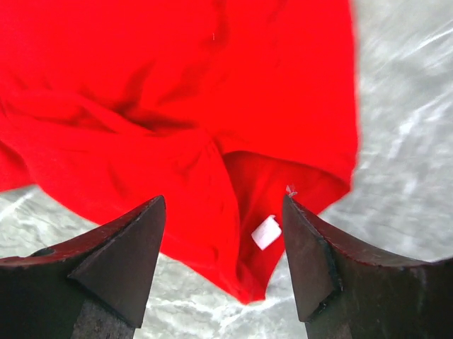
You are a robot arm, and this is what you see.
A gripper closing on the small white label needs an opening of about 2.0 cm.
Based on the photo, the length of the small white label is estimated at 2.9 cm.
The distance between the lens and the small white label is 26.1 cm.
